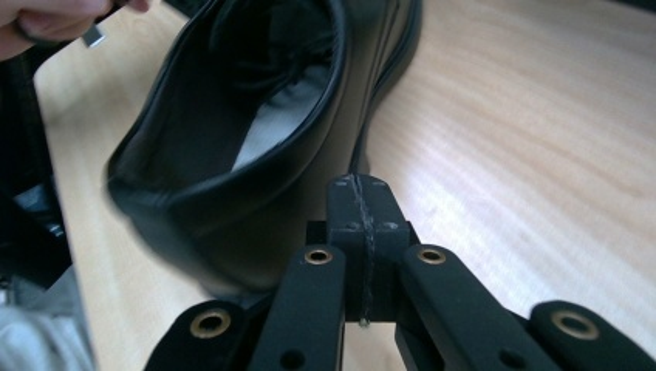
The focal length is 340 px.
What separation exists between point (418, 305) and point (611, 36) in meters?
0.213

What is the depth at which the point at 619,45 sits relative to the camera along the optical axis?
0.593ft

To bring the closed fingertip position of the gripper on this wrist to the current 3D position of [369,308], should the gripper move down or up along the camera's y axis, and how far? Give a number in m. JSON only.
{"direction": "down", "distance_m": 0.024}

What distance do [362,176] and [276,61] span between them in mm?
147

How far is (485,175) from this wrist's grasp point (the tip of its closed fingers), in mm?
90

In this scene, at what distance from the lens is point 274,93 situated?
23.3 centimetres

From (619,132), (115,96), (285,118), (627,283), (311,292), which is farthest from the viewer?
(115,96)

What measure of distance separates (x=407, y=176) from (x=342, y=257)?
0.116 metres

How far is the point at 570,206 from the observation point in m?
0.150

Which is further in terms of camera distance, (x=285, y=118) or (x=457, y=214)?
(x=285, y=118)

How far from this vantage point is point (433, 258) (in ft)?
0.241

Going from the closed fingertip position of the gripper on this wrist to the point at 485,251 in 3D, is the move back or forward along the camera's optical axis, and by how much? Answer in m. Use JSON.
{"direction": "forward", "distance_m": 0.039}

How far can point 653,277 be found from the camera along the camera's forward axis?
130 millimetres

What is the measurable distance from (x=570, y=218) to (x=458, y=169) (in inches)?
2.07

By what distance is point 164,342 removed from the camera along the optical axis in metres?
0.052

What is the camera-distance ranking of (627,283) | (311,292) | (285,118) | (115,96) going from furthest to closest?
(115,96) > (285,118) > (627,283) > (311,292)

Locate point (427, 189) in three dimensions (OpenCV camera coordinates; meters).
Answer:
(0.052, 0.002, 0.173)

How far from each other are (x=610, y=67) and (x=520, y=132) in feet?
0.198

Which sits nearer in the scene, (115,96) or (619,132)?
(619,132)

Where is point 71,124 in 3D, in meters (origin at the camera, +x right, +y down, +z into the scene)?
(-0.229, -0.055, 0.299)

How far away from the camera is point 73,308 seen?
27.3 cm

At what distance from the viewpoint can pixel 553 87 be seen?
0.591 feet

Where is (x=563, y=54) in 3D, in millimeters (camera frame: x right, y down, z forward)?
(133, -73, 188)

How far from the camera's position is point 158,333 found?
0.586 feet

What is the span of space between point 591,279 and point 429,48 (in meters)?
0.158

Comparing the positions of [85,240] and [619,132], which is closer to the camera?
[619,132]

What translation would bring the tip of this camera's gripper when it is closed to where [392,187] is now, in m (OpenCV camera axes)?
(0.026, -0.005, 0.067)
